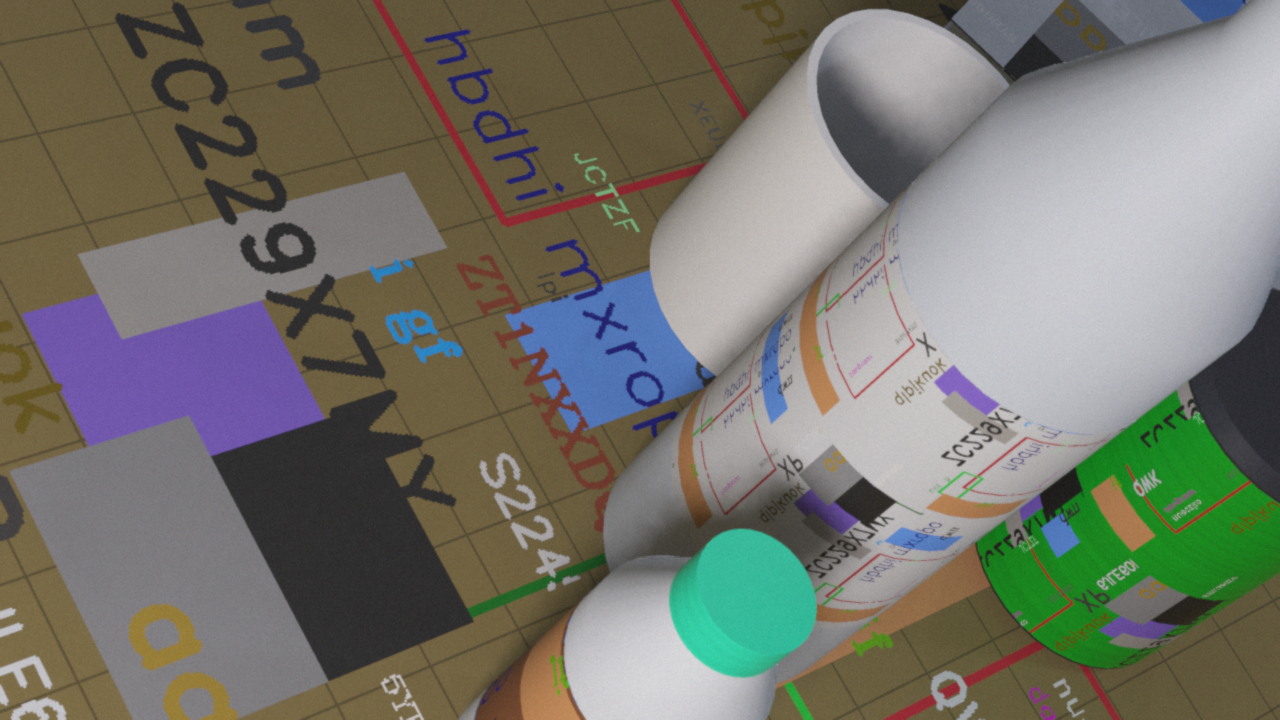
Operator: How far does the bottle seen at [667, 640] lie from the point of view of this shot?
Robot: 20.3 in
Operator: what is distance of the spot at [18, 275] to the camera
Robot: 23.6 in
Operator: Is the spot at [1183, 30] further away from the camera than the can seen at [1154, 518]? (yes/no)
Robot: No
Operator: Estimate the distance from the camera to the spot at [33, 355].
Robot: 23.2 in
